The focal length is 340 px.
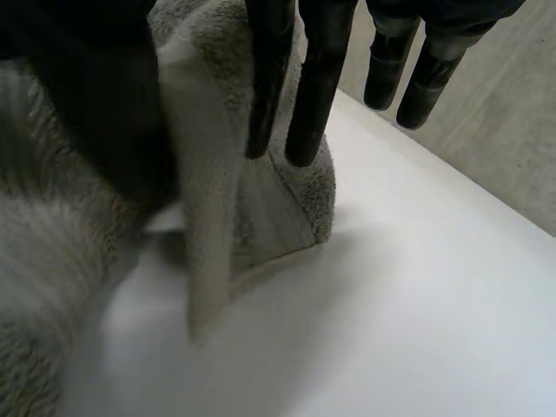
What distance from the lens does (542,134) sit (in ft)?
1.585

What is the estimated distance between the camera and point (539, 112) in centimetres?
48.3

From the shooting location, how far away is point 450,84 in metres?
0.558

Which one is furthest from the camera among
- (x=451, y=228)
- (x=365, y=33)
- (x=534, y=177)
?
(x=365, y=33)

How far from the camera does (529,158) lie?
496 mm

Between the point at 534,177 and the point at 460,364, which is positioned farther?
the point at 534,177

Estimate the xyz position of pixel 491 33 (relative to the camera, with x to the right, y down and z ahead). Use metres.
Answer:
(0.327, -0.261, 0.512)

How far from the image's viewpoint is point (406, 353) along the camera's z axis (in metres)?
0.244

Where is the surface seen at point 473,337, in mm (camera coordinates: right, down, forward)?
(160, 106, 273)

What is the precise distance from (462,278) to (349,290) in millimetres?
131

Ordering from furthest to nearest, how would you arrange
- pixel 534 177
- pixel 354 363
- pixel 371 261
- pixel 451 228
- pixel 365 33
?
pixel 365 33 → pixel 534 177 → pixel 451 228 → pixel 371 261 → pixel 354 363

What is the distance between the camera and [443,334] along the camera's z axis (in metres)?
0.267

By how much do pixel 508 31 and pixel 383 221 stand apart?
1.267 ft

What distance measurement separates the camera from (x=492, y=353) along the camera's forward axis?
10.50 inches

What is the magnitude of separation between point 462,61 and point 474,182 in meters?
0.195

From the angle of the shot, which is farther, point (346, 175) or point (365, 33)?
point (365, 33)

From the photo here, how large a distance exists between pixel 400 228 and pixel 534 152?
29.9cm

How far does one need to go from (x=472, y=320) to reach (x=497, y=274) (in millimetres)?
89

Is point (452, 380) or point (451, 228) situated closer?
point (452, 380)

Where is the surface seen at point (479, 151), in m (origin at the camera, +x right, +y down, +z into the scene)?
(0.324, -0.086, 0.539)

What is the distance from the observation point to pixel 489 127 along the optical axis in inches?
20.73

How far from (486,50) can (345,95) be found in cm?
23.9

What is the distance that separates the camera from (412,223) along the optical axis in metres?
0.367
